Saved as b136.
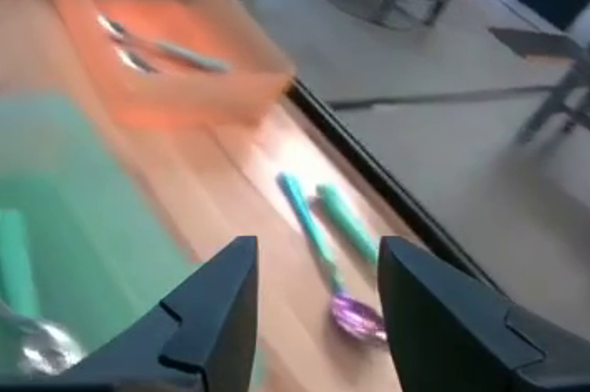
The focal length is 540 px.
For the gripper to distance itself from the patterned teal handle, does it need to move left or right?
Right
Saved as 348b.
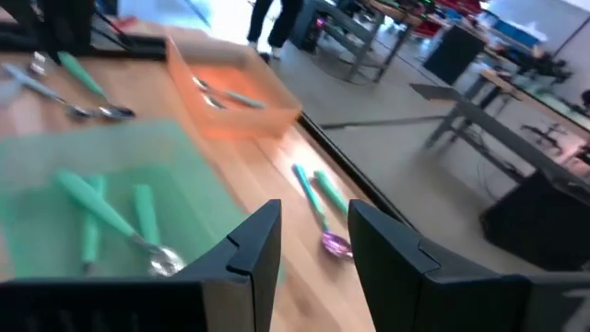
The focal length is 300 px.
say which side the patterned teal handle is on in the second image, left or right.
Left
